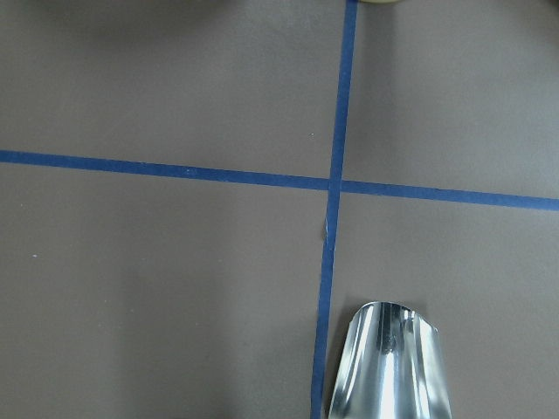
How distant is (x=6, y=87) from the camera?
0.331m

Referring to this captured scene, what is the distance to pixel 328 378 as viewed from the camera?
0.337m

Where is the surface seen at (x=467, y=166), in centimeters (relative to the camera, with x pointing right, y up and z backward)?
(15.8, 3.6, -34.2)

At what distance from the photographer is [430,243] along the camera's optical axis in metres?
0.341

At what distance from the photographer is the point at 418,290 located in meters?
0.340

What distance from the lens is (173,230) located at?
0.335 m

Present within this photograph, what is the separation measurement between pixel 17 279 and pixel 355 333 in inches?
11.06

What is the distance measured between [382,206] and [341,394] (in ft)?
0.516

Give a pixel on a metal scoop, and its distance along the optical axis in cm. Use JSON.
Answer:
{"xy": [389, 361], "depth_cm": 32.5}

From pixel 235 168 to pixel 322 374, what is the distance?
18.6 centimetres

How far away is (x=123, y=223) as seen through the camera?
0.333 m

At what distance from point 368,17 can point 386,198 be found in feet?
0.503

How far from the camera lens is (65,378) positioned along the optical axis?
1.084 ft

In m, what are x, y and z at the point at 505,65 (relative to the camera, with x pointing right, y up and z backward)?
(0.192, 0.122, -0.344)

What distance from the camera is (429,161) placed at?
0.341 meters
